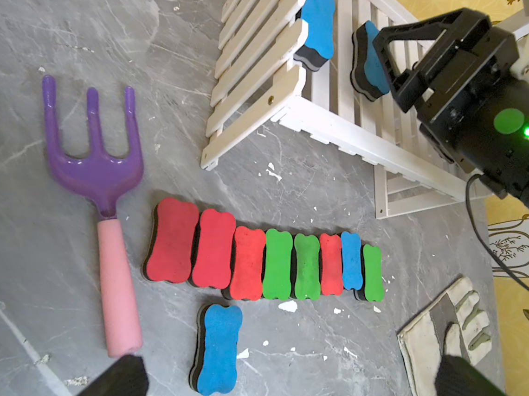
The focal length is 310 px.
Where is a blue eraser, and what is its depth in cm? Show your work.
Position in the image: (217, 374)
Edge pixels: (203, 349), (236, 352)
Size in the image = √((236 - 203)² + (352 - 349)²) = 33 px
True size ≈ 3.2 cm
Distance = focal length × true size / size in the image = 310 × 3.2 / 33 = 30.1 cm
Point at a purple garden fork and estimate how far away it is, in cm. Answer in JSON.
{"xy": [100, 176], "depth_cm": 26.9}
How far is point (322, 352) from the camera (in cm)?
37.8
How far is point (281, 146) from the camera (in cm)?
40.9
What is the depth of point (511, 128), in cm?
18.8
